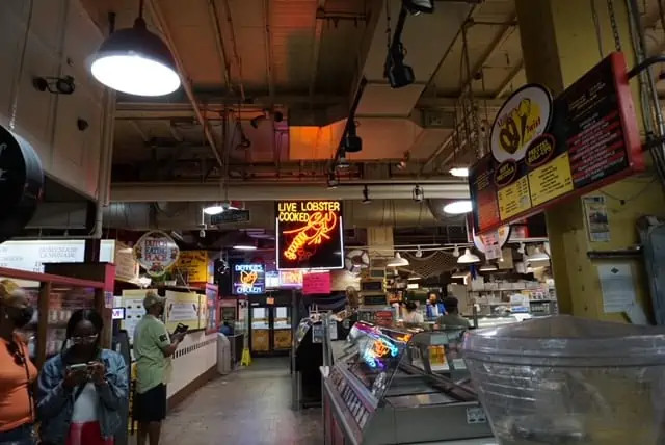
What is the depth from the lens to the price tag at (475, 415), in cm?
232.2
